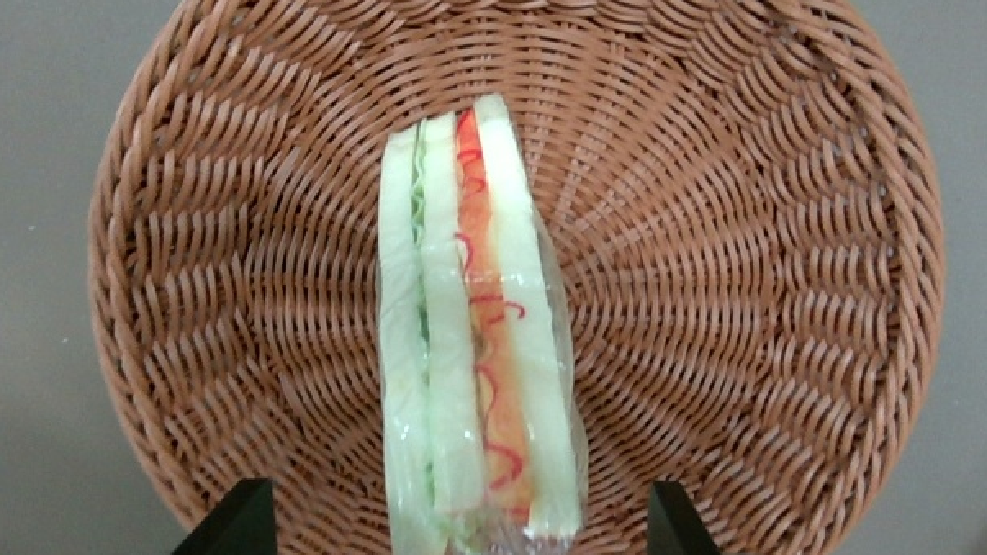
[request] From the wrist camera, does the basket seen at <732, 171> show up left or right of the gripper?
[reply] Right.
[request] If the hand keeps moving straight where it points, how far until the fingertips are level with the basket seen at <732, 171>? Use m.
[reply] 0.097 m.
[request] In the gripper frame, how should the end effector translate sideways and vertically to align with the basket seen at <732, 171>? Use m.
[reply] Right: 0.098 m, then up: 0.082 m.
